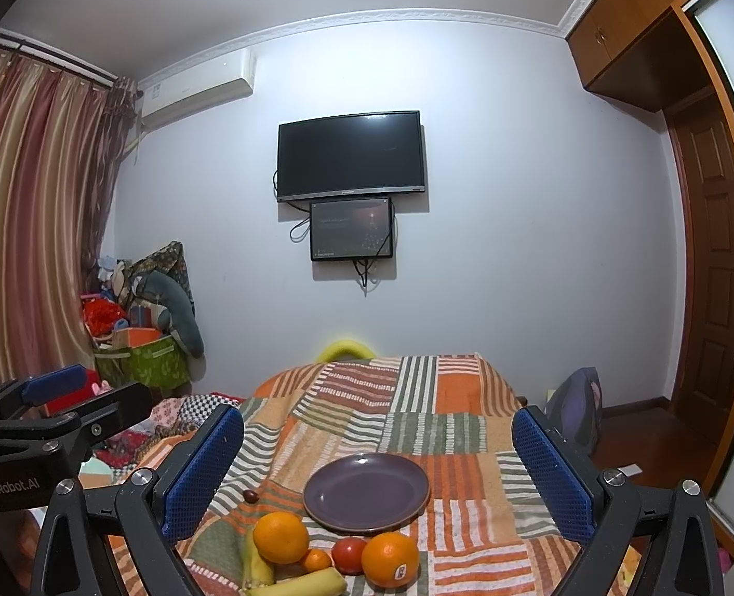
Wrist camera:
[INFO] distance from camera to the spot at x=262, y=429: 2 ft
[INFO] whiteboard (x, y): No whiteboard in this image
